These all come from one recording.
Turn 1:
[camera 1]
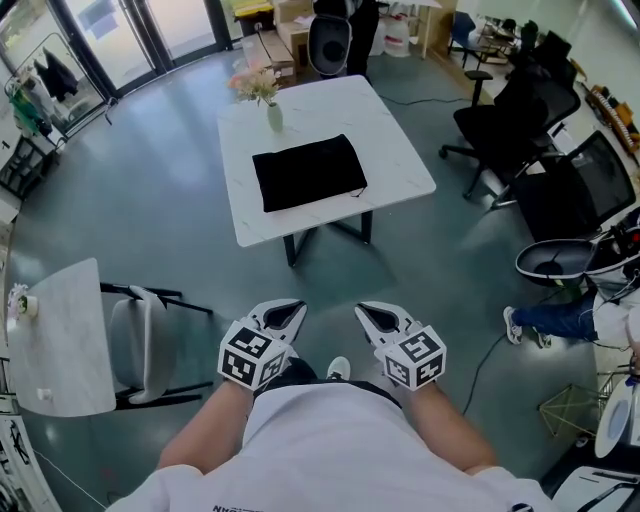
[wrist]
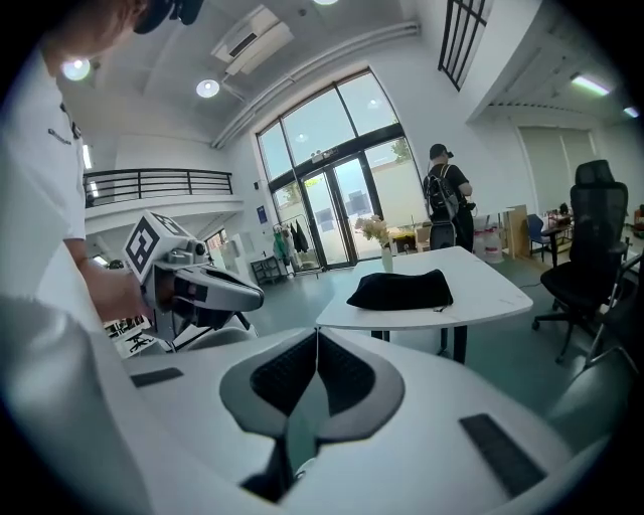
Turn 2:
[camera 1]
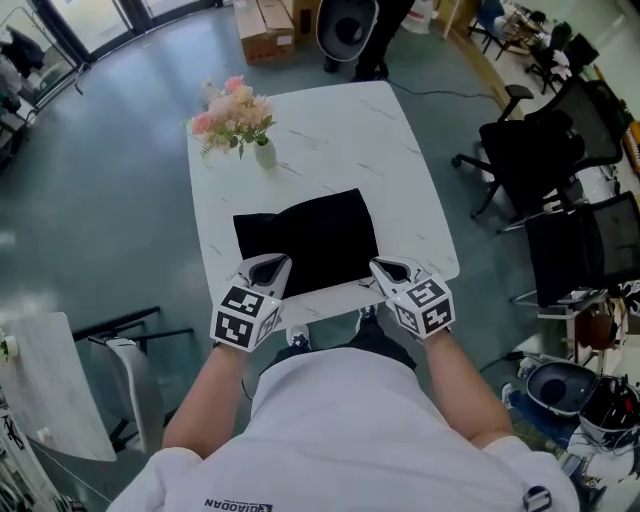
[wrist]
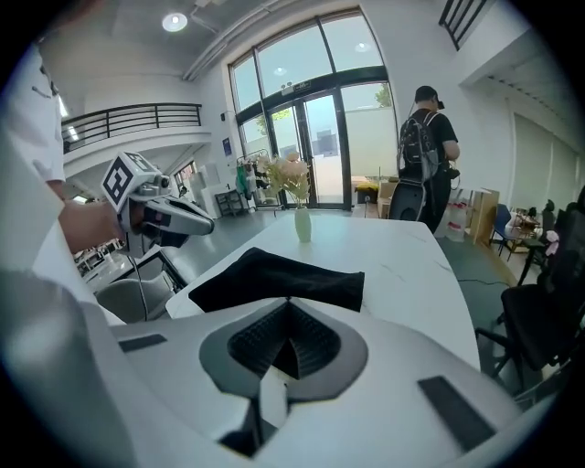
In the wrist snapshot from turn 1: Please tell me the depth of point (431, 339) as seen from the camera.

Point (431, 339) is at a depth of 0.98 metres.

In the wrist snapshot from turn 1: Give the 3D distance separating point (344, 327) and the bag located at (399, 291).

The real-world distance between point (344, 327) and the bag located at (399, 291) is approximately 0.23 metres.

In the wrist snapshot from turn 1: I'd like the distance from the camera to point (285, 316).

The camera is separated from point (285, 316) by 2.19 metres.

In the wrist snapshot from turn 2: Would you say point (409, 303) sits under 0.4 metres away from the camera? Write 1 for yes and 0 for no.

1

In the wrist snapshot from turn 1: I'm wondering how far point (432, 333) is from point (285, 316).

The actual distance between point (285, 316) and point (432, 333) is close to 1.91 metres.

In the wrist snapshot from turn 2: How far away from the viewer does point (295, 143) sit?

The distance between the lens and point (295, 143) is 2.73 metres.

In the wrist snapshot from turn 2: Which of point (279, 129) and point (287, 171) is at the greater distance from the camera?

Of point (279, 129) and point (287, 171), the camera is farther from point (279, 129).

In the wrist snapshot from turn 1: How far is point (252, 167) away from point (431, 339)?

The 3D distance between point (252, 167) and point (431, 339) comes to 5.00 metres.

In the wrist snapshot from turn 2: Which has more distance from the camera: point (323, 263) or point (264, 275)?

Comparing how far point (264, 275) and point (323, 263) are from the camera, the farther is point (323, 263).

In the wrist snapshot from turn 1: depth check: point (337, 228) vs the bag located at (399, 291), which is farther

Of the two, point (337, 228) and the bag located at (399, 291), the farther is point (337, 228).

